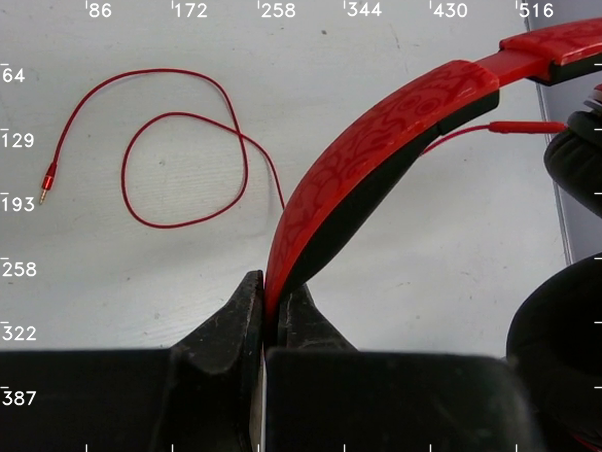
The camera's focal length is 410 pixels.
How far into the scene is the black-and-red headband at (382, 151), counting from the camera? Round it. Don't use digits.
Nine centimetres.
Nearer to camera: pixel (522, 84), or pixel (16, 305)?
Pixel (16, 305).
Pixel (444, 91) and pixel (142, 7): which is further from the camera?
Pixel (142, 7).
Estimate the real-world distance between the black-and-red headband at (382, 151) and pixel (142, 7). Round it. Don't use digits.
Forty centimetres.
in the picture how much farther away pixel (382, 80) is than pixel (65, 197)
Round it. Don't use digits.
Seventeen centimetres.
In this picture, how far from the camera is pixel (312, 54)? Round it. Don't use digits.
Forty-eight centimetres.
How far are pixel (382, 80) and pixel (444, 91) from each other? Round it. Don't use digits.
Forty-seven centimetres.
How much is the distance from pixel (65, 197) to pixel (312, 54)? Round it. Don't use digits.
Thirty-one centimetres.
